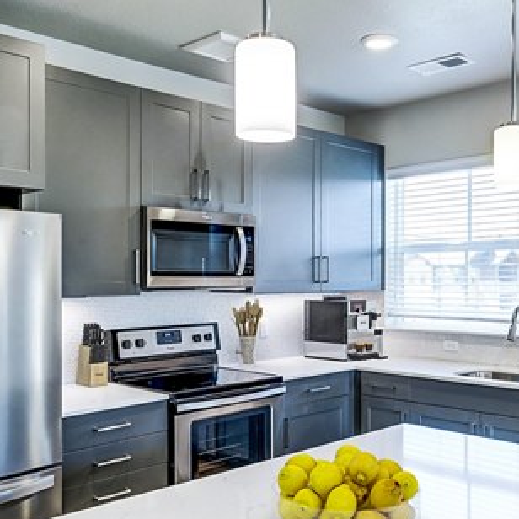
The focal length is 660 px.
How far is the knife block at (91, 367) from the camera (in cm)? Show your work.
Edge pixels: (89, 346), (89, 387)
Actual size ≈ 20.1 cm
Apparent size = 387 - 346 = 41 px
Distance from the camera = focal length · actual size / apparent size = 660 · 20.1 / 41 = 323.6 cm
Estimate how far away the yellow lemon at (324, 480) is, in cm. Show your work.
Edge pixels: (337, 464), (313, 491)
Actual size ≈ 7.5 cm
Apparent size = √((337 - 313)² + (491 - 464)²) = 36 px
Distance from the camera = focal length · actual size / apparent size = 660 · 7.5 / 36 = 137.5 cm
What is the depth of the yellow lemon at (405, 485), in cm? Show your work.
Edge pixels: (399, 471), (412, 499)
Actual size ≈ 6.6 cm
Apparent size = √((412 - 399)² + (499 - 471)²) = 31 px
Distance from the camera = focal length · actual size / apparent size = 660 · 6.6 / 31 = 140.5 cm
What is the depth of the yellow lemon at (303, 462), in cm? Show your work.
Edge pixels: (290, 456), (316, 466)
Actual size ≈ 6.1 cm
Apparent size = √((316 - 290)² + (466 - 456)²) = 28 px
Distance from the camera = focal length · actual size / apparent size = 660 · 6.1 / 28 = 143.8 cm
